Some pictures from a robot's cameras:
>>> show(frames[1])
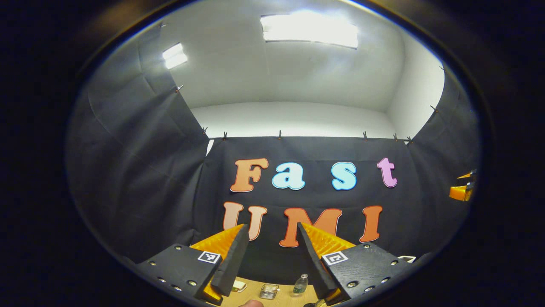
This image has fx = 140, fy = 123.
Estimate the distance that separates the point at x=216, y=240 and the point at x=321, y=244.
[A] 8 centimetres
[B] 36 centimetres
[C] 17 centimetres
A
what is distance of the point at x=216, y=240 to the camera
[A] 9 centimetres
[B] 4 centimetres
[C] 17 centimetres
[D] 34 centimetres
A
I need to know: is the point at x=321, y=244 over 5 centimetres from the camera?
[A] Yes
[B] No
A
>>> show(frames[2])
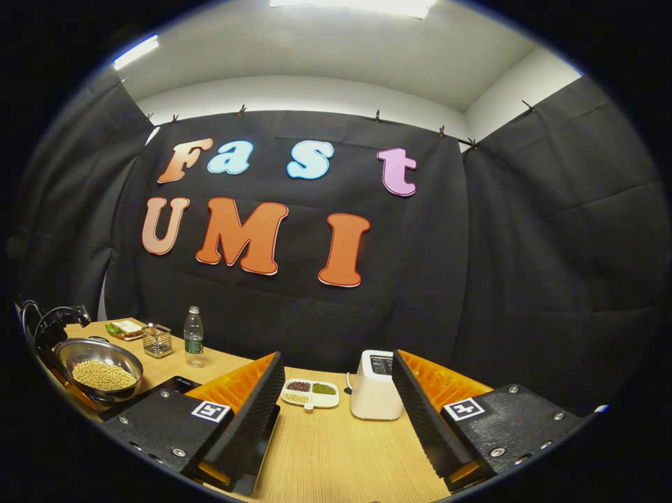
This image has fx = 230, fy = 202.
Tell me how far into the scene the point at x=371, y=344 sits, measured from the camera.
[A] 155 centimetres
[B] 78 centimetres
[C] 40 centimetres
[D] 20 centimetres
B
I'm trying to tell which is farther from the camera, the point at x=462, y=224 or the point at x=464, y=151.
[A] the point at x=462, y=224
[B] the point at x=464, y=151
B
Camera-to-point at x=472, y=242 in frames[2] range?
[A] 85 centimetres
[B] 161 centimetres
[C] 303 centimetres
A
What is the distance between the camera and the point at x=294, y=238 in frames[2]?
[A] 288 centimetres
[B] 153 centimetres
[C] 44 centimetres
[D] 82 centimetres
D
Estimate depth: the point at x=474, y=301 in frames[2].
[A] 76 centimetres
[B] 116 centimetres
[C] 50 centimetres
A
